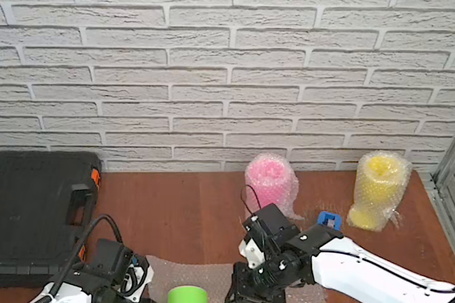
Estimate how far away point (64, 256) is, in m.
0.979
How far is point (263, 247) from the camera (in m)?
0.741
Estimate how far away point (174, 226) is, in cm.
111.9
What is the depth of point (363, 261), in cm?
59.7
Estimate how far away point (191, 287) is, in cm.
92.3
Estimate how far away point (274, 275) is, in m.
0.745
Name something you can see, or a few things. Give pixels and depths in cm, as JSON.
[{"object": "black plastic tool case", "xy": [22, 222], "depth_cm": 103.0}]
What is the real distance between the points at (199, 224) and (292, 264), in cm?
49.9
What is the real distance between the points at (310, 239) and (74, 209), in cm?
63.2
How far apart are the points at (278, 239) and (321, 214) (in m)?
0.407
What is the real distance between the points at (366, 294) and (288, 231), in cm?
17.9
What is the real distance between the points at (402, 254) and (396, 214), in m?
0.094
